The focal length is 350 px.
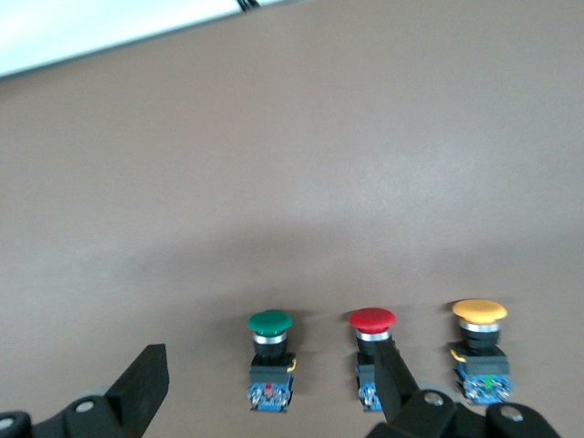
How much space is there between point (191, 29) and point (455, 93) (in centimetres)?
24.6

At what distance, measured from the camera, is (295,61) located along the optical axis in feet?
1.038

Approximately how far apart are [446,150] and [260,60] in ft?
0.602

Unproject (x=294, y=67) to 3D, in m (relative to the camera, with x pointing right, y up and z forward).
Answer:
(0.000, 0.138, 0.316)

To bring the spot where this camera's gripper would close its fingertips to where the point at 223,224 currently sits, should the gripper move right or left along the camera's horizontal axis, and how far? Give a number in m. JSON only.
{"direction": "left", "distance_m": 0.055}

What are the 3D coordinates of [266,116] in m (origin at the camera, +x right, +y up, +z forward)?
(-0.025, 0.094, 0.320)

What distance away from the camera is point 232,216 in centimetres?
32.5

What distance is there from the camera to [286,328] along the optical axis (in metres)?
0.296

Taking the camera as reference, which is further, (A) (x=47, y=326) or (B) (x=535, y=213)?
(A) (x=47, y=326)

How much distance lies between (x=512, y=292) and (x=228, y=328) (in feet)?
0.824

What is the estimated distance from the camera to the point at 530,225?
0.295m

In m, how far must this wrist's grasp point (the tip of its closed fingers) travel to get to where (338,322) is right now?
0.163

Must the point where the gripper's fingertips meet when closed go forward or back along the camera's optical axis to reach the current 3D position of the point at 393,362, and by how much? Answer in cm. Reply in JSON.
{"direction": "back", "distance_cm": 3.6}

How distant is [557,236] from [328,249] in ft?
0.632

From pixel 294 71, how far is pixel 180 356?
0.284m

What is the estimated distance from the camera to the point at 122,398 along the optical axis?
0.113 meters

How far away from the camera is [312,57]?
0.314 meters

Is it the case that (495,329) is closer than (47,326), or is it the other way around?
(495,329)

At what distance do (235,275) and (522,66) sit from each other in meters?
0.306

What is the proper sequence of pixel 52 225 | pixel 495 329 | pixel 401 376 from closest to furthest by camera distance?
pixel 401 376 → pixel 495 329 → pixel 52 225

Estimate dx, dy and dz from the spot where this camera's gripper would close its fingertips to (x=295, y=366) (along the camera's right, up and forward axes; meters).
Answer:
(0.012, -0.066, 0.140)

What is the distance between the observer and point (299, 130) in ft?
1.039

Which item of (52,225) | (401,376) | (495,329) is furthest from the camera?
(52,225)

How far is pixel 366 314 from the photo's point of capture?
0.301m

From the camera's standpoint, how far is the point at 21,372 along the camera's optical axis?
0.351 m

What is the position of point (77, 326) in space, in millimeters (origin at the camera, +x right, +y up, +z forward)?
(-213, -104, 344)

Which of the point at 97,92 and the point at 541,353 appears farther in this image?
the point at 97,92
